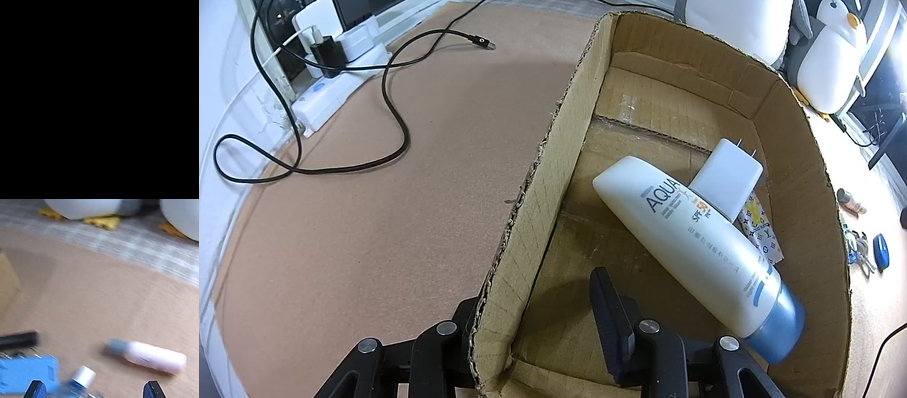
Question: Tell me if the surface at (10, 286) is nearer to the camera than 60 centimeters. Yes or no?
Answer: Yes.

Question: For the surface at (63, 205) and the surface at (21, 329), which is farther from the camera?
Answer: The surface at (63, 205).

Question: What's the camera's distance to the surface at (6, 316)?
Answer: Approx. 25.9 centimeters.

Question: Where along the depth axis is the surface at (52, 397), counting from the camera?
Answer: Approx. 18.8 centimeters.

